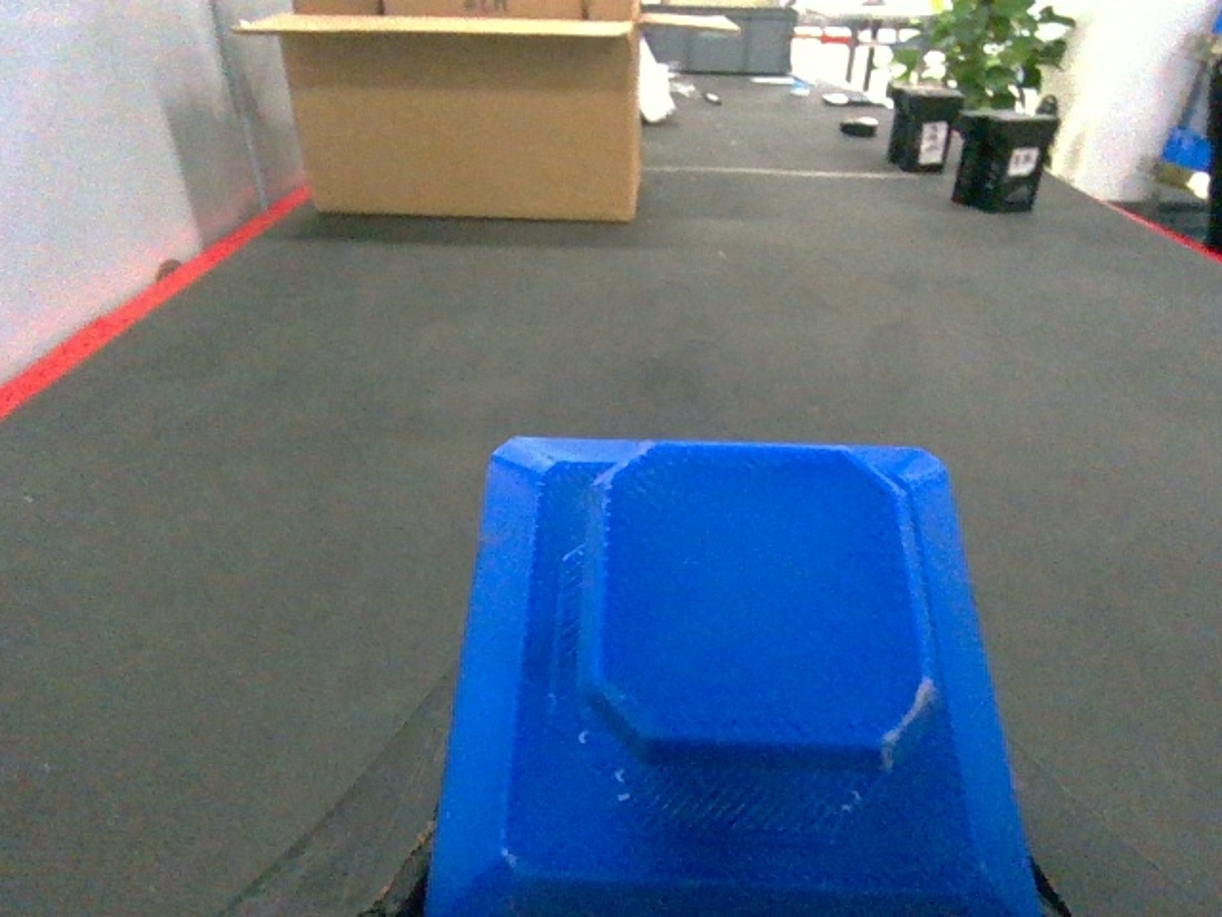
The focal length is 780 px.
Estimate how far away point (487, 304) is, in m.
0.83
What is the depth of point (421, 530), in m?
0.50
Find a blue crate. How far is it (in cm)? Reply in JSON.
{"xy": [722, 707], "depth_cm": 6.0}
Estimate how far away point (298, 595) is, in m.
0.45
